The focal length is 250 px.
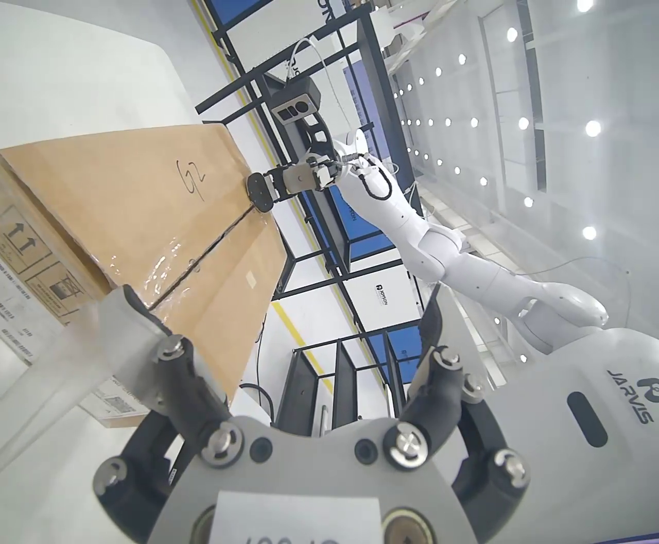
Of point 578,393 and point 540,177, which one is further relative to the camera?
point 540,177

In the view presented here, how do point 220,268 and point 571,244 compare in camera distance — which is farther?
point 571,244

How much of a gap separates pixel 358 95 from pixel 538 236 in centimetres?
396.4

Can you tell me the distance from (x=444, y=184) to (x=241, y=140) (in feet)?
14.864

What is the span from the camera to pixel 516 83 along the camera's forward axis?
10.774 ft

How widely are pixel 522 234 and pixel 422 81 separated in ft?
11.620

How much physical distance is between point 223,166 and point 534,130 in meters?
5.076

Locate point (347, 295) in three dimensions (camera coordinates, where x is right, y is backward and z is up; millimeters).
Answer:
(481, -3640, -279)

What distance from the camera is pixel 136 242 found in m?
0.174

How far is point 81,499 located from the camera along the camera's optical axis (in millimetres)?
208

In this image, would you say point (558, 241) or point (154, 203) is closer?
point (154, 203)

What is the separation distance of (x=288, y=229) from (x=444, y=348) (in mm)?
2819

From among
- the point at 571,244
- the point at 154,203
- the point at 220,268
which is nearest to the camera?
the point at 154,203

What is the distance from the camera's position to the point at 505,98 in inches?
139.67

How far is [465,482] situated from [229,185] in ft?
1.150

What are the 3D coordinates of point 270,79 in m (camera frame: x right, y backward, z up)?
(-0.148, -0.783, 0.648)

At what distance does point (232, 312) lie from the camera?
0.263 m

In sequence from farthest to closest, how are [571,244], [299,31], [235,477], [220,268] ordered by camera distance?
[571,244]
[299,31]
[220,268]
[235,477]

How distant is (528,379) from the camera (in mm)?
360

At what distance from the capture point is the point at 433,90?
4665mm

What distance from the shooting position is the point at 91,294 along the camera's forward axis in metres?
0.151

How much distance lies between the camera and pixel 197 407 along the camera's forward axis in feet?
0.214

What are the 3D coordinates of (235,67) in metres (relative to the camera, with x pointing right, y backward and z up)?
(-0.845, -2.507, 2.222)
